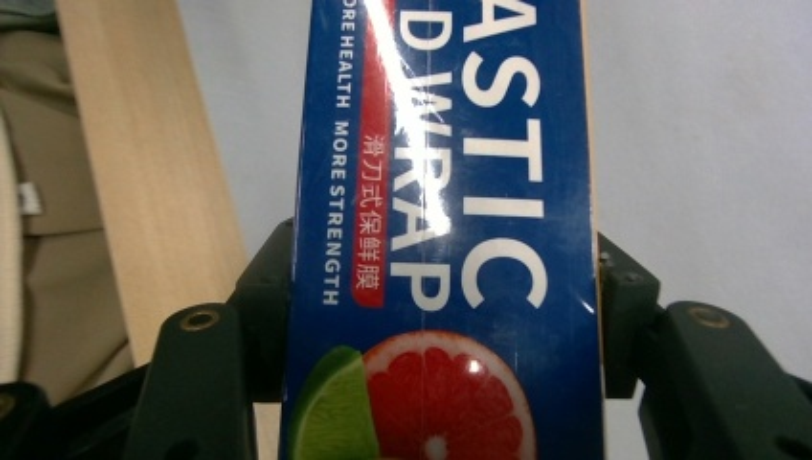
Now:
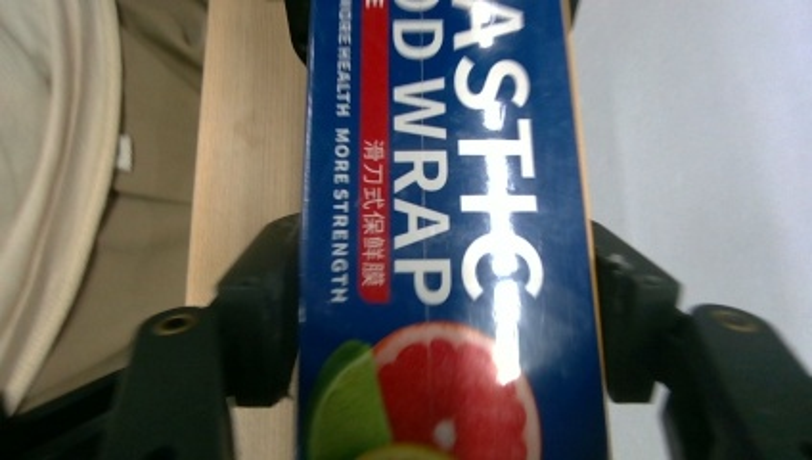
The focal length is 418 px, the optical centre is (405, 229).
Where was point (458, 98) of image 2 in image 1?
moved
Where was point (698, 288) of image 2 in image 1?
hidden
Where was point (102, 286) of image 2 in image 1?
[46, 324]
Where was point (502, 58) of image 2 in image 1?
moved
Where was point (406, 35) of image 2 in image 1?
moved
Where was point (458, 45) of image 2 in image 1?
moved
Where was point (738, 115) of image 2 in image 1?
out of view
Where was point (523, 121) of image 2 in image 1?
moved
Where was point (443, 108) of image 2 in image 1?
moved
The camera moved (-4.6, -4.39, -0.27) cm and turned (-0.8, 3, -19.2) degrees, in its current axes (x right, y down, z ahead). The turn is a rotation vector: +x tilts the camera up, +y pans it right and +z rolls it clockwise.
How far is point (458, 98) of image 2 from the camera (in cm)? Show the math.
Same point in image 1: it moved, so can't triangulate
Depth ~ 7.3 cm
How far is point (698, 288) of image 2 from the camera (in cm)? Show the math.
Same point in image 1: hidden, so can't triangulate
Depth ~ 17.0 cm
